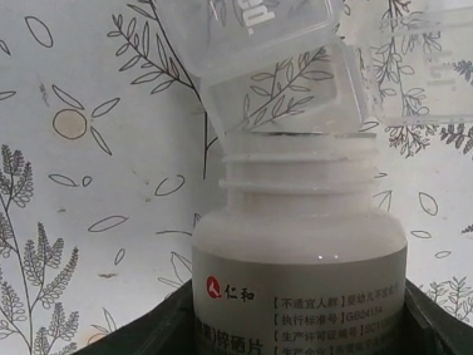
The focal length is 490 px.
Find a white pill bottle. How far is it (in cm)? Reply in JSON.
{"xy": [300, 261], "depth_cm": 9.4}
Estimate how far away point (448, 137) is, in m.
0.165
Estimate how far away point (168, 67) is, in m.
0.137
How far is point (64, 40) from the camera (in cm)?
12.8
